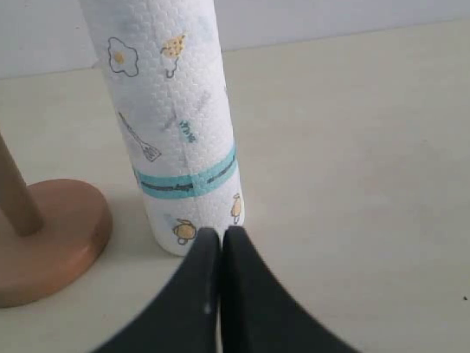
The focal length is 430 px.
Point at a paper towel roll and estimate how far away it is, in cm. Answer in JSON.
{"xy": [148, 5], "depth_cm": 23.6}
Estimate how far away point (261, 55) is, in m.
0.659
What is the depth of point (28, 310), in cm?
32.6
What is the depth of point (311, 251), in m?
0.333
